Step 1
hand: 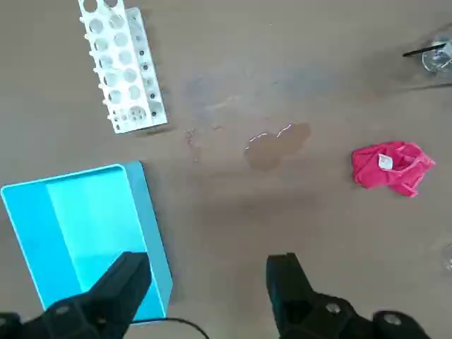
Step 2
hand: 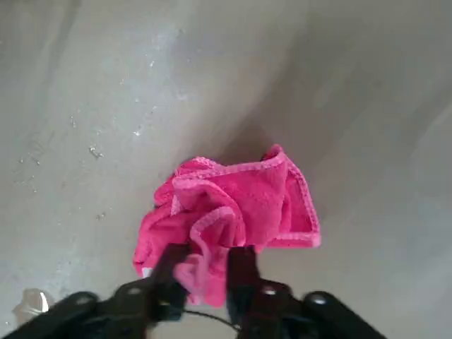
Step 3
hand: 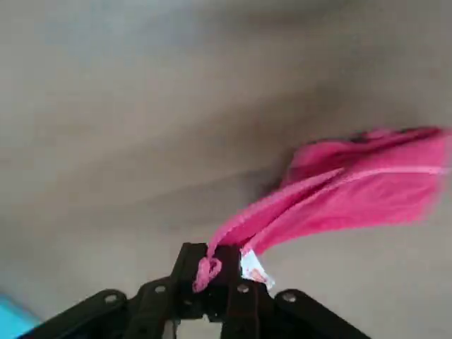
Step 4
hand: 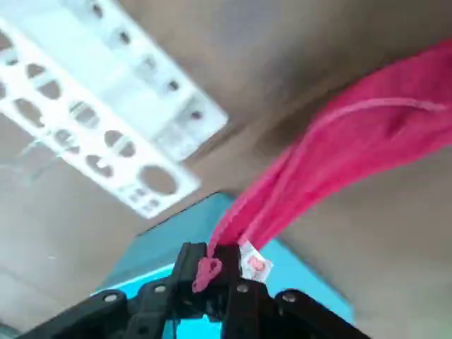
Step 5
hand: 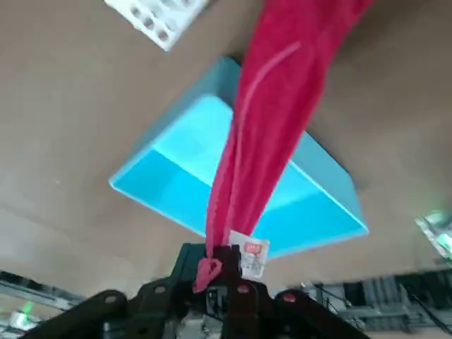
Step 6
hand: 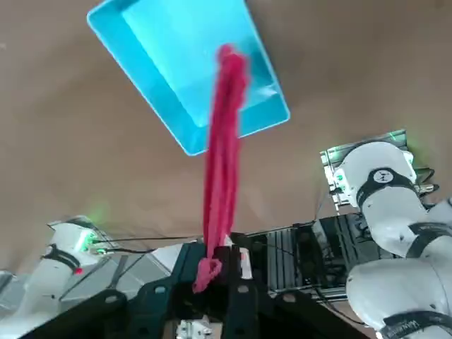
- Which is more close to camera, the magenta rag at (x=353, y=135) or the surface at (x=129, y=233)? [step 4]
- The magenta rag at (x=353, y=135) and the surface at (x=129, y=233) differ in depth, and the closer of them is the magenta rag at (x=353, y=135).
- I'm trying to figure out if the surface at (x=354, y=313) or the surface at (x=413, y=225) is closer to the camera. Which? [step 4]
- Comparing the surface at (x=354, y=313) and the surface at (x=413, y=225), the smaller distance from the camera belongs to the surface at (x=413, y=225).
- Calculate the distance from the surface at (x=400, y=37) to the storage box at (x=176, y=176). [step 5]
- Going straight from the surface at (x=400, y=37) to the storage box at (x=176, y=176) covers 37.9 centimeters.
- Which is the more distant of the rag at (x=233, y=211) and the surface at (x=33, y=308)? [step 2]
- Of the rag at (x=233, y=211) and the surface at (x=33, y=308), the one farther from the camera is the surface at (x=33, y=308).
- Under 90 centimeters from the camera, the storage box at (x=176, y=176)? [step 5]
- Yes
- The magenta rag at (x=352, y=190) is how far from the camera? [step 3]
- Along the camera's viewing axis, the magenta rag at (x=352, y=190) is 20.7 centimeters out.
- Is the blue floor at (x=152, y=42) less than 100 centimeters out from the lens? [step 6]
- Yes
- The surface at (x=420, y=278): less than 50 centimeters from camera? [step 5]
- No
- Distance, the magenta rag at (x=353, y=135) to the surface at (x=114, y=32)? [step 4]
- Going straight from the magenta rag at (x=353, y=135) to the surface at (x=114, y=32) covers 21.5 centimeters.
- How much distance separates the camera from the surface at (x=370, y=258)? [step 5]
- Relative to the camera, the surface at (x=370, y=258) sits at a depth of 70.7 centimeters.
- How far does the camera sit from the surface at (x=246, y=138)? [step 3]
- The surface at (x=246, y=138) has a depth from the camera of 22.6 centimeters.
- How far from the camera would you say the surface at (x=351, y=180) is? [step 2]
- The distance between the lens and the surface at (x=351, y=180) is 19.9 centimeters.
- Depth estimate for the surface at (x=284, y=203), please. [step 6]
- The image puts the surface at (x=284, y=203) at a depth of 84.7 centimeters.
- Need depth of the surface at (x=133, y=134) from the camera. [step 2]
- The camera is separated from the surface at (x=133, y=134) by 18.4 centimeters.
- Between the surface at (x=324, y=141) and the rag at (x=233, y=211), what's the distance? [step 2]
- Between the surface at (x=324, y=141) and the rag at (x=233, y=211), the distance is 8.1 centimeters.
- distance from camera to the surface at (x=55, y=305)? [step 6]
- The distance from the camera to the surface at (x=55, y=305) is 84.4 centimeters.
